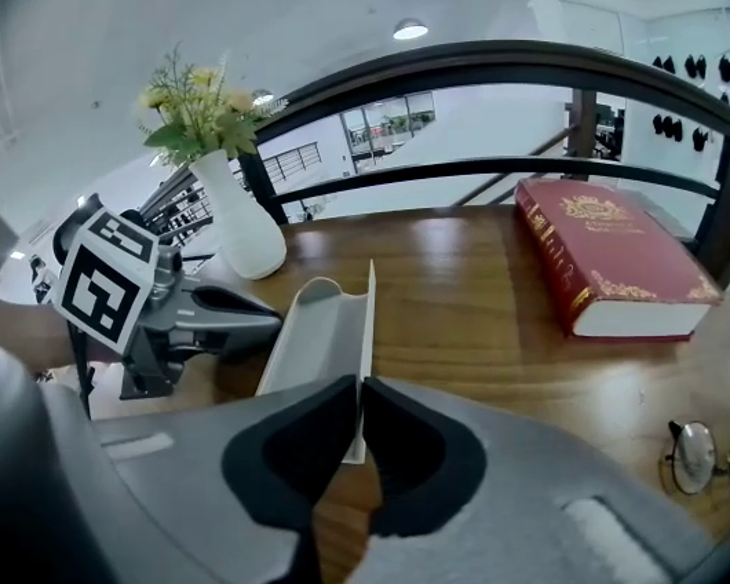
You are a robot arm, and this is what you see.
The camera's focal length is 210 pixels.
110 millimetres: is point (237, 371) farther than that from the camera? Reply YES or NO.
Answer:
YES
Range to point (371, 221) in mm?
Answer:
378
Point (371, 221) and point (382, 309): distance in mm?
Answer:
222
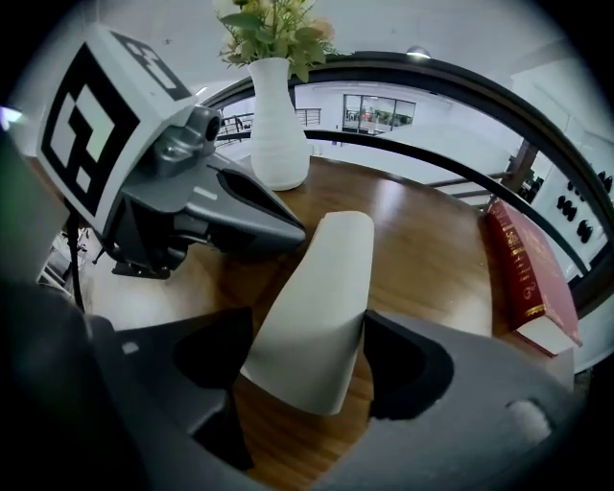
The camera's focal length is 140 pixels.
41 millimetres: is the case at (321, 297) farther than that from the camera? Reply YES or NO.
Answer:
YES
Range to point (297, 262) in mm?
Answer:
146
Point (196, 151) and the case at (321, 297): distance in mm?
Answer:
116
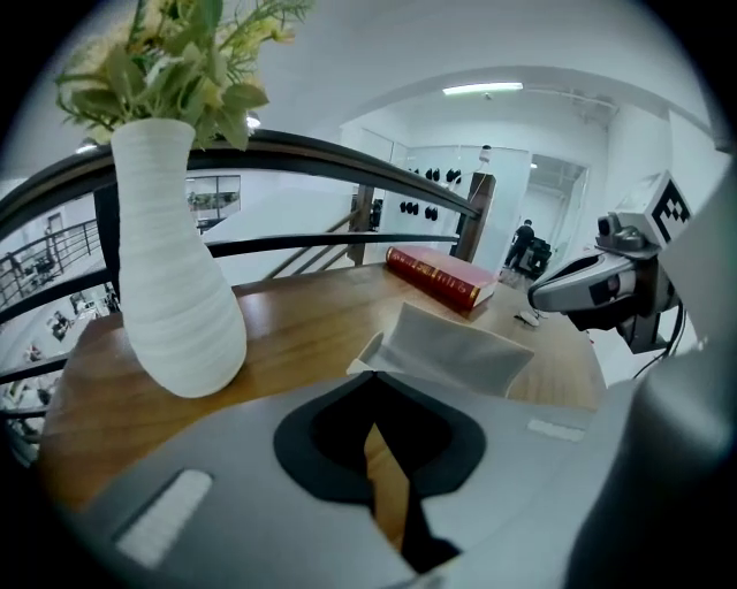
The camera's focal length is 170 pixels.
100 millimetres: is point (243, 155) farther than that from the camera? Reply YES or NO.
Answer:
YES
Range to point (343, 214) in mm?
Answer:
2063
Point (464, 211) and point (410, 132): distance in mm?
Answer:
3506
